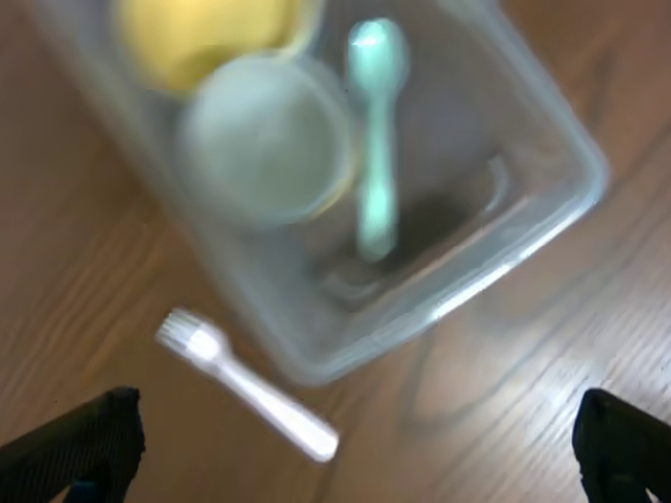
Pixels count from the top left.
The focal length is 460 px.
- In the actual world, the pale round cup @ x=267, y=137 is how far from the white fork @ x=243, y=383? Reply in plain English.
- Just about 8.3 inches.
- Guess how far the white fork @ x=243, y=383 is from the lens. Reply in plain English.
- The camera is 13.7 inches from the white fork @ x=243, y=383.
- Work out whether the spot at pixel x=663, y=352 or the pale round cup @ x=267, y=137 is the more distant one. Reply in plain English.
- The spot at pixel x=663, y=352 is deeper.
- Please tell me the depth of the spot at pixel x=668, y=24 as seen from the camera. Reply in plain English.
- The spot at pixel x=668, y=24 sits about 11.1 inches away.
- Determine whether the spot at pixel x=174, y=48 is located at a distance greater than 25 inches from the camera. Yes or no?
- No
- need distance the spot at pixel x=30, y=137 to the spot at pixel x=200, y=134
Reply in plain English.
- 9.8 inches or so.
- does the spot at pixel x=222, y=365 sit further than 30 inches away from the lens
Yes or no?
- No
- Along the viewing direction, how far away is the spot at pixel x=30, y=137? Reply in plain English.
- 14.6 inches from the camera.
